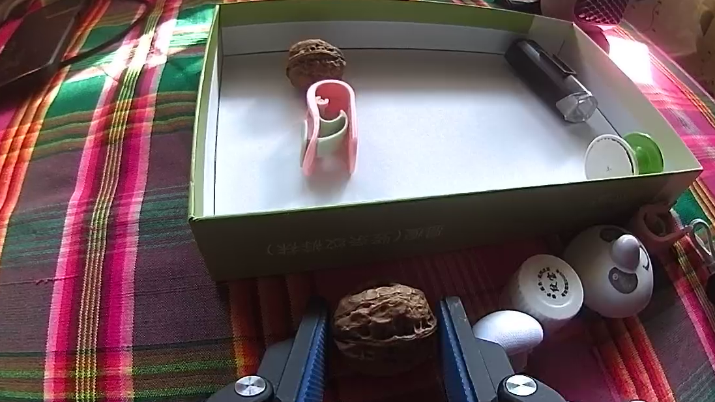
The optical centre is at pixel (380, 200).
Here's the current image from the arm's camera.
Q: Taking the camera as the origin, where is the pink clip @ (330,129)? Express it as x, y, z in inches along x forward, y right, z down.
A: [6.6, -0.9, -1.3]
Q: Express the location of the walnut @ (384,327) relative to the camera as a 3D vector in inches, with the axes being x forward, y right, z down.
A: [4.1, 0.0, 1.3]
